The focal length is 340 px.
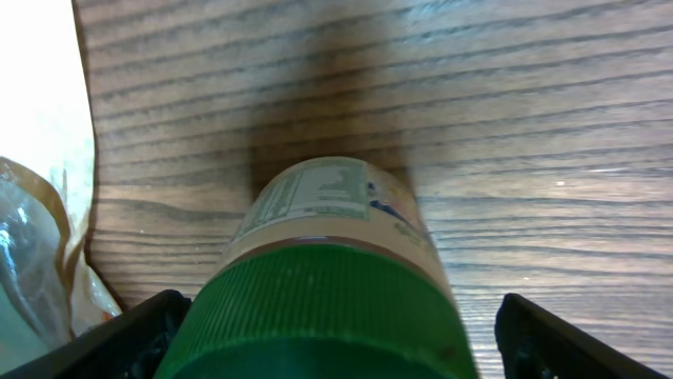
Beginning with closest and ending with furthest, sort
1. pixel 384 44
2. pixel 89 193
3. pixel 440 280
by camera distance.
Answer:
pixel 440 280 < pixel 384 44 < pixel 89 193

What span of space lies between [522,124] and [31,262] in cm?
17.5

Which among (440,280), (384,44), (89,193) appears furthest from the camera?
(89,193)

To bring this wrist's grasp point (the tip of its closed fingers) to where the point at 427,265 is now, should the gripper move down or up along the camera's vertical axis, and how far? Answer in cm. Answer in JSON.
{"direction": "up", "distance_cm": 1.7}

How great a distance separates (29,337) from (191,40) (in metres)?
0.112

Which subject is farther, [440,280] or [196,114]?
[196,114]

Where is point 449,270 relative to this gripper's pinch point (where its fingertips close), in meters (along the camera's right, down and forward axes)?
(0.048, 0.000, 0.049)

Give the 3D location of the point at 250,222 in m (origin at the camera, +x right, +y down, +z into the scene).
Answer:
(-0.022, 0.008, 0.088)

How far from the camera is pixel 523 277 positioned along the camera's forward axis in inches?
5.65

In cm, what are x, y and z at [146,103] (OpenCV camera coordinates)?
(-6.8, -3.1, 12.1)

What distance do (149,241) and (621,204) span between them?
0.190m

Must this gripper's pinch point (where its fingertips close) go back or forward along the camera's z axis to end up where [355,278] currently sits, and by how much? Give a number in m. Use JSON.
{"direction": "back", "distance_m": 0.036}

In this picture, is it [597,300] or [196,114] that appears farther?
[597,300]

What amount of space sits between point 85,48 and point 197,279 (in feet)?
0.320

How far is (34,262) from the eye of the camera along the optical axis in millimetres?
116

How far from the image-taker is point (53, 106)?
0.113 metres

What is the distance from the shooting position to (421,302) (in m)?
0.060

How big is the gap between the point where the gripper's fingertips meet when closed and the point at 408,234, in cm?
3.2

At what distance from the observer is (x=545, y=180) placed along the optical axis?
126 millimetres

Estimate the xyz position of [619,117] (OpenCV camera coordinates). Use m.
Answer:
(0.097, -0.025, 0.116)

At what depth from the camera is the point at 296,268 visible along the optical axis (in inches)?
2.41

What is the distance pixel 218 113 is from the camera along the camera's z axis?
12.2cm

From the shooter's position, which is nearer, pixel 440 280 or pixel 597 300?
pixel 440 280

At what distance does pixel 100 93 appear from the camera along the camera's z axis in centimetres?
12.1

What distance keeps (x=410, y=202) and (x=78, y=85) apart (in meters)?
0.120

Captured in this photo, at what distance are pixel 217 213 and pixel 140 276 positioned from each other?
5.2 cm

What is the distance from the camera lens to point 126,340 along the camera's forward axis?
7.1 centimetres
